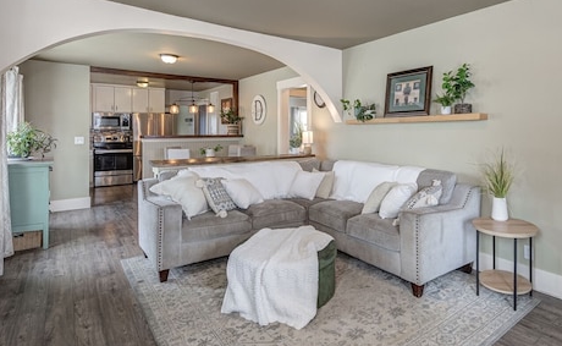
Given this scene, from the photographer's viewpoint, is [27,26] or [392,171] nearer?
[27,26]

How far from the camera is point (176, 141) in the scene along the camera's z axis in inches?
287

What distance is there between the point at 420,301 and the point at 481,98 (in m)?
1.91

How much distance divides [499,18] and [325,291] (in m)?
2.76

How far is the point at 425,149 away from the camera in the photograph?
140 inches

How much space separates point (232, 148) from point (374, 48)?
393cm

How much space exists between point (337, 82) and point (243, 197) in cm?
215

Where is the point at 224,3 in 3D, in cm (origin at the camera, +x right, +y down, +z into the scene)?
(-48, -149, 300)

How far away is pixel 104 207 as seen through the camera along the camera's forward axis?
621 centimetres

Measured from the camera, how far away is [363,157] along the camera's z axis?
14.5 feet

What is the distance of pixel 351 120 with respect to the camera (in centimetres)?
445

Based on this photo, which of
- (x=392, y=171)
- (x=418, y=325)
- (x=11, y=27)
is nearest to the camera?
(x=418, y=325)

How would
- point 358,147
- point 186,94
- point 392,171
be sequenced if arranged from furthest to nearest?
point 186,94 → point 358,147 → point 392,171

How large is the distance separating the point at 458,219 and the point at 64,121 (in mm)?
6116

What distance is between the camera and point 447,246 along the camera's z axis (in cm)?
276

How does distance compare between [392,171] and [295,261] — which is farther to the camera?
[392,171]

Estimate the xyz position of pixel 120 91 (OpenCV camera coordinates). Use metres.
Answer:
(-3.70, -1.94, 8.40)

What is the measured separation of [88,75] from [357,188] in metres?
5.04

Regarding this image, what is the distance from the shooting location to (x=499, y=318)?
2291 mm

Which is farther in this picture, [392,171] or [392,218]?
[392,171]

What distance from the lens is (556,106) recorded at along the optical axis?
2.46 m

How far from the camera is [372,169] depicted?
12.4 ft

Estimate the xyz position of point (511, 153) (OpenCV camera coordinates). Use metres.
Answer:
(2.03, -0.17, 2.78)
